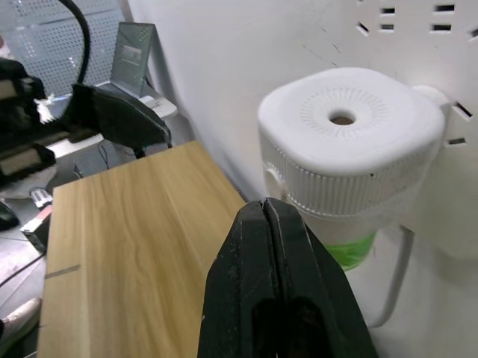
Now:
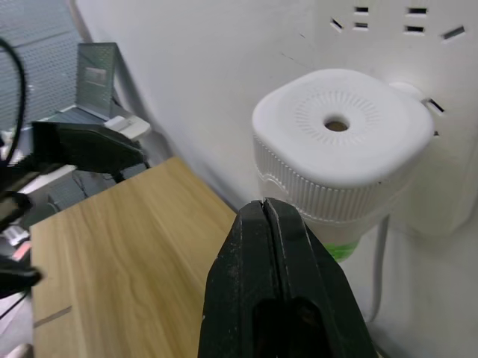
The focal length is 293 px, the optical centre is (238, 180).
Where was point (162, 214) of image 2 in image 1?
[175, 193]
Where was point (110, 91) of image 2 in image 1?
[143, 71]
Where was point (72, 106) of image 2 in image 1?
[107, 82]
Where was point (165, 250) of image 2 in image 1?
[173, 227]
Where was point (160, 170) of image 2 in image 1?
[179, 151]
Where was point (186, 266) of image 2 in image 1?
[190, 245]
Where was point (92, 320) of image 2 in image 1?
[97, 280]
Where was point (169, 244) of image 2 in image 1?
[178, 222]
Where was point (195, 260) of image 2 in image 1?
[199, 240]
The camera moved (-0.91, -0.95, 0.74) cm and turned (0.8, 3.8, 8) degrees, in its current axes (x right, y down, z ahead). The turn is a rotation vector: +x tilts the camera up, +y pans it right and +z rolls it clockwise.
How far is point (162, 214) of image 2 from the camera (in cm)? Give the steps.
In image 1: (175, 193)
Lens distortion: small
Corrected for the turn = (175, 193) rotated by (-0.8, -3.8, -8) degrees = (157, 208)
Shift in y = 208 - 214 = -6 px, too small to triangulate
Estimated depth ≈ 47.5 cm
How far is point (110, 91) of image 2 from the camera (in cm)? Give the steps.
In image 1: (143, 71)
Lens distortion: small
Corrected for the turn = (143, 71) rotated by (-0.8, -3.8, -8) degrees = (107, 89)
Shift in x = 107 - 110 = -3 px, too small to triangulate
Estimated depth ≈ 84.1 cm
